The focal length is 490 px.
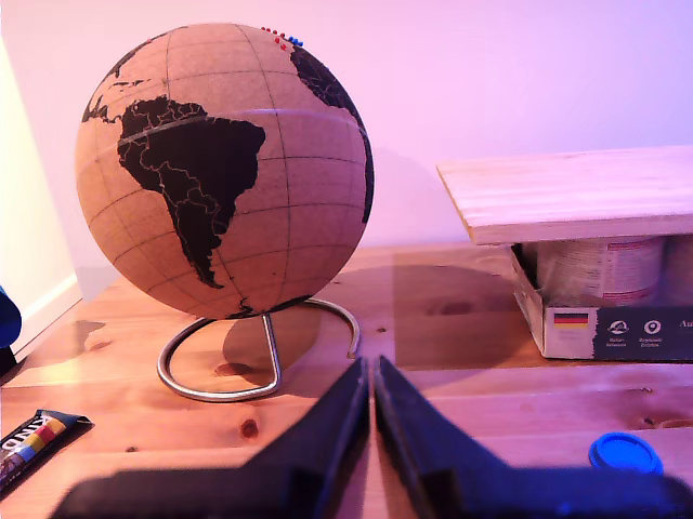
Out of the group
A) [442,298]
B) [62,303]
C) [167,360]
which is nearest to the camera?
[167,360]

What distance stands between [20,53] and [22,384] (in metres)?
0.507

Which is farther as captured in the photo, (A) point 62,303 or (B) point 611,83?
(A) point 62,303

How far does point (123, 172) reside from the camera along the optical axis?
33.4 cm

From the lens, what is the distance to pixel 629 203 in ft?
1.234

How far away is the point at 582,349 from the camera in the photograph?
17.13 inches

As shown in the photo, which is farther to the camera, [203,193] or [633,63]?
[633,63]

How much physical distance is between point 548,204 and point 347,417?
1.121ft

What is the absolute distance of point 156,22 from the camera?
0.686 meters

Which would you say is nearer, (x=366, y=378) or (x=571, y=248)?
(x=366, y=378)

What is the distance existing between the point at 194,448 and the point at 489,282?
15.06 inches

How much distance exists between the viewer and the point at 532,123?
0.709 meters

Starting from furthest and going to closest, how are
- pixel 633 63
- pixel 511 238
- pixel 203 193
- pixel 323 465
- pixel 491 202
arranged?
pixel 633 63, pixel 491 202, pixel 511 238, pixel 203 193, pixel 323 465

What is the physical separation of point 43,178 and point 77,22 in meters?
0.247

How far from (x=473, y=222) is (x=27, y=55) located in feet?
2.395

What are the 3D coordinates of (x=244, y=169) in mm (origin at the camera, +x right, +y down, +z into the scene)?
(-78, -68, 331)

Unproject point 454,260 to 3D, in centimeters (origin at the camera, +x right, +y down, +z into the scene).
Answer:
(13.4, -1.3, 68.8)

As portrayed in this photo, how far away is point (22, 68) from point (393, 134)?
564 millimetres

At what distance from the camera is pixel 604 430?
1.155ft

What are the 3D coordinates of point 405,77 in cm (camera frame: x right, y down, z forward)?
(6.6, -27.5, 70.0)

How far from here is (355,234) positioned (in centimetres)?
40.5

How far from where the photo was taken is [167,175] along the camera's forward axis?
330mm

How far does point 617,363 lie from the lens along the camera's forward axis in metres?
0.426
